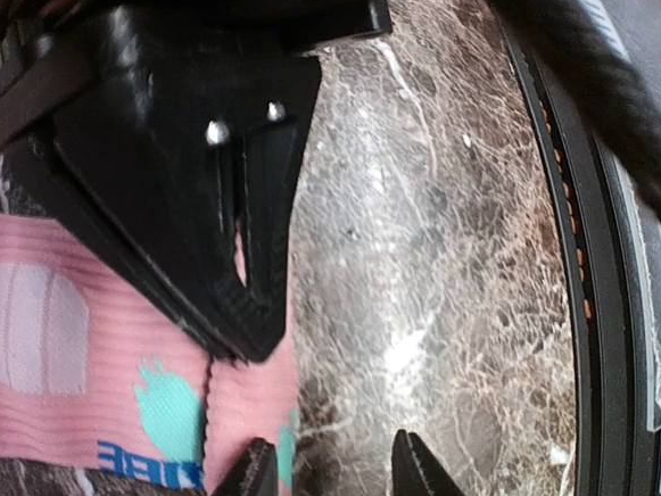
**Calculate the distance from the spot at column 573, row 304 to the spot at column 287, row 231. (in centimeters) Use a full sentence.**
Taking depth into account, the spot at column 573, row 304 and the spot at column 287, row 231 are 13.4 cm apart.

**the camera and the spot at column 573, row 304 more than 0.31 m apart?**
no

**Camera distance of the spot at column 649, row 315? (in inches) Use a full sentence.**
From where the picture was taken, the spot at column 649, row 315 is about 6.2 in away.

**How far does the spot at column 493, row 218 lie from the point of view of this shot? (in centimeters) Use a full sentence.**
The distance from the camera to the spot at column 493, row 218 is 15.0 cm.

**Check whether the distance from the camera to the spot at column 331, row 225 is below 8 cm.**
no

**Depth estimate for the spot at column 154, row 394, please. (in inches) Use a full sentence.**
The estimated depth of the spot at column 154, row 394 from the camera is 4.0 in.

